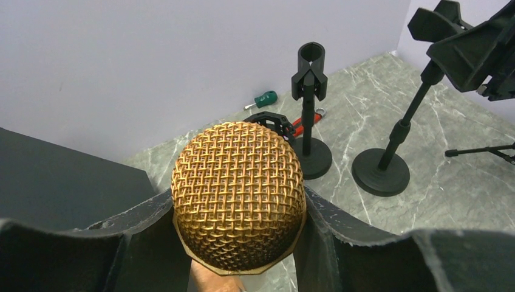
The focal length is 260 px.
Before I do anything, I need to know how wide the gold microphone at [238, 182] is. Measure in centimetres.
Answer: Something like 4.9 centimetres.
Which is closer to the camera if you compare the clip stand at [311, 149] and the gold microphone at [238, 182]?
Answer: Looks like the gold microphone.
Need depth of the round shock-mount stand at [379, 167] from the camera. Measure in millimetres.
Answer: That's 519 millimetres.
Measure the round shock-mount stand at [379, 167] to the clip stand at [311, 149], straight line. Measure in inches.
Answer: That's roughly 5.6 inches.
